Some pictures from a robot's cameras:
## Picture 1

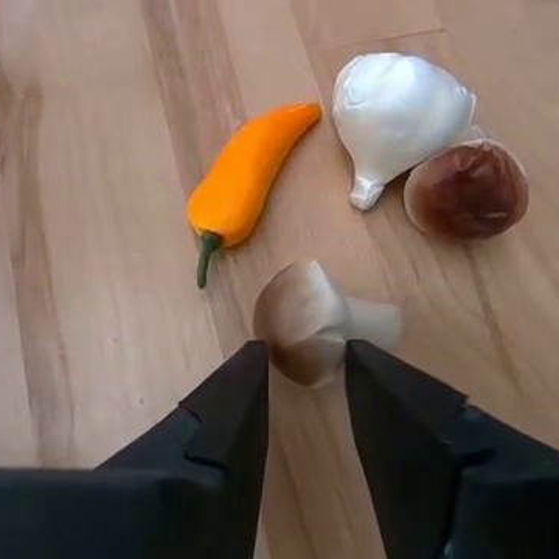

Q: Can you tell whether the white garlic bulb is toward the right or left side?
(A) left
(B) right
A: (B)
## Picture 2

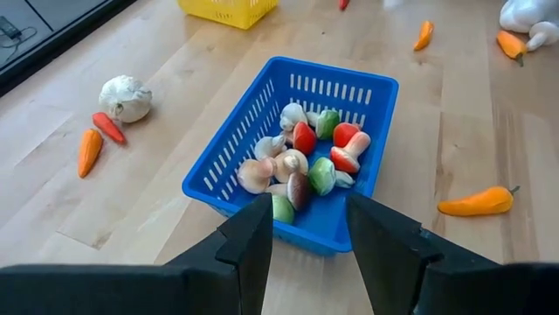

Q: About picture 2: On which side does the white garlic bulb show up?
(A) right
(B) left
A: (B)
